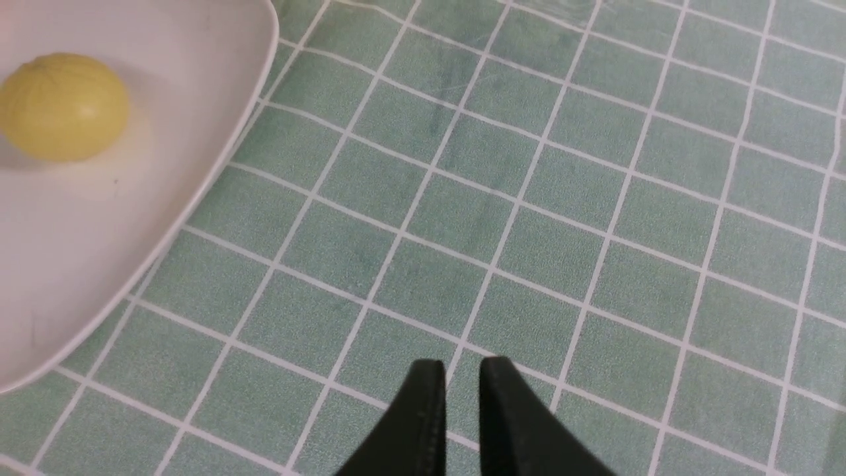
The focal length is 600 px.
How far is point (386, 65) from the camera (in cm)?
34.0
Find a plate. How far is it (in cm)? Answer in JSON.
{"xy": [80, 232], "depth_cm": 29.1}
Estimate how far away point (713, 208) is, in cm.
31.2
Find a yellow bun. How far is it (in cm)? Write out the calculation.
Location: (63, 107)
Edge pixels: (65, 53), (65, 161)
Apparent size = 161 - 53 = 108 px
True size ≈ 5.1 cm
Distance = focal length × true size / apparent size = 600 × 5.1 / 108 = 28.3 cm
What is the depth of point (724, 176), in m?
0.320
